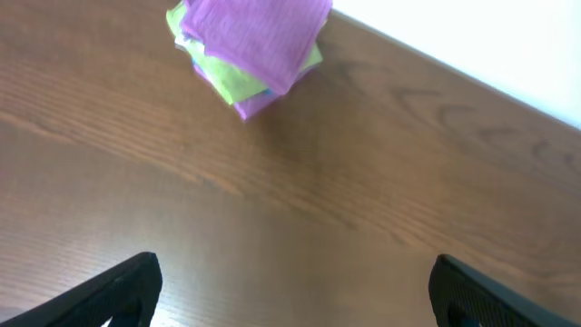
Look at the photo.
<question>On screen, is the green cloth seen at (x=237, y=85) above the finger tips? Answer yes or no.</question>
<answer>Yes.</answer>
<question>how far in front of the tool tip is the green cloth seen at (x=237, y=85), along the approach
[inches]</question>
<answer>Estimated 11.9 in.</answer>
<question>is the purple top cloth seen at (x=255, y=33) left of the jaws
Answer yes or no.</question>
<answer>yes</answer>
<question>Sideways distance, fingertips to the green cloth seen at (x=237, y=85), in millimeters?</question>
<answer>Best guess: 69 mm left.</answer>
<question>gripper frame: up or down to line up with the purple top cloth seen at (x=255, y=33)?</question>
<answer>You'd move up.</answer>
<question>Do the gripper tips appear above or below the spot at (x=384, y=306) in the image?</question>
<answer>The gripper tips appear above the spot at (x=384, y=306) in the image.</answer>
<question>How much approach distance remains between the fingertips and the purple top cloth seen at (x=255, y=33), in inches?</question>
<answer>About 11.6 in along the axis.</answer>
